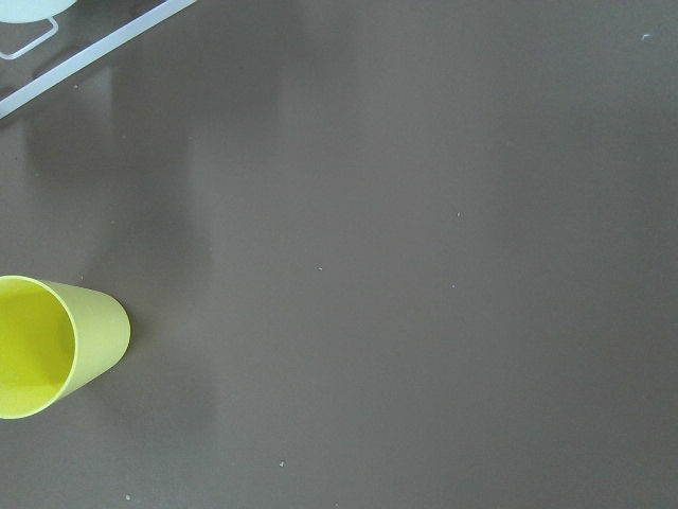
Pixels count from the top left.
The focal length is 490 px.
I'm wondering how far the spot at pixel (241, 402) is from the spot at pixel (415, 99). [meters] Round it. 0.24 m
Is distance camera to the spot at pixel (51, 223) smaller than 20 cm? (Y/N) N
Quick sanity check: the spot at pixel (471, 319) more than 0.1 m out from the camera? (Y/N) Y
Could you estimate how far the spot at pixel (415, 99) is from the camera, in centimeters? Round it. 34 cm
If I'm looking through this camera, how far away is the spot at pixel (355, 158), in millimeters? 341 mm
